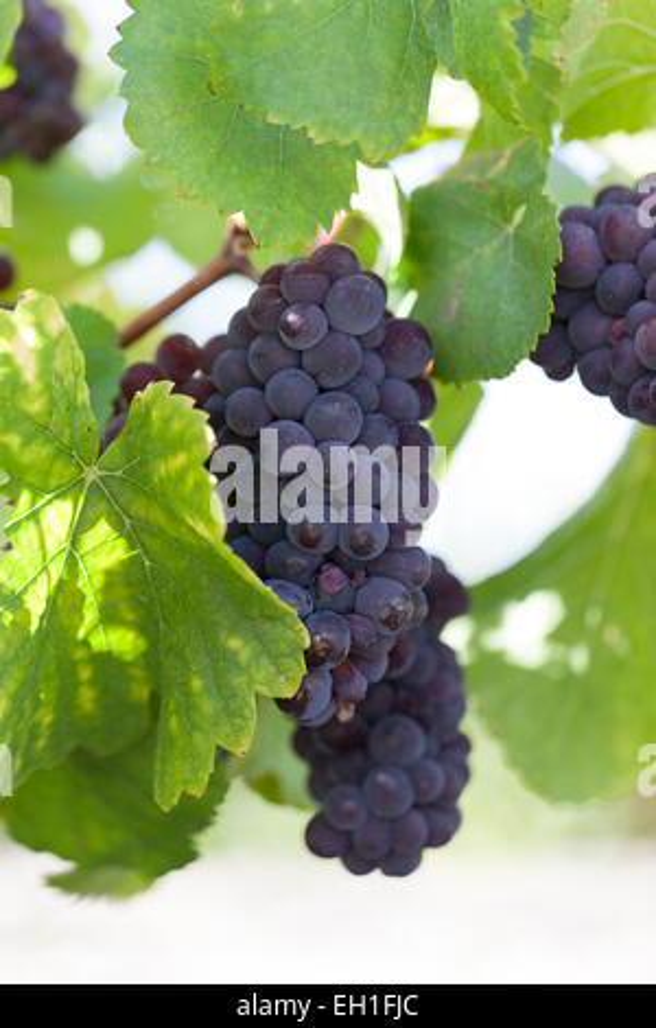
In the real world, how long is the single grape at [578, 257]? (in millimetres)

~17 mm

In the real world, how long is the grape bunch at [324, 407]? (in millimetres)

~116 mm

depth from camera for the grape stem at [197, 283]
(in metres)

~0.526 m

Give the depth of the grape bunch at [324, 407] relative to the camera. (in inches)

~17.6 in

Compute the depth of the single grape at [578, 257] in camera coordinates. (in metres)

~0.471 m

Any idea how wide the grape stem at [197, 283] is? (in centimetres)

~0.5 cm

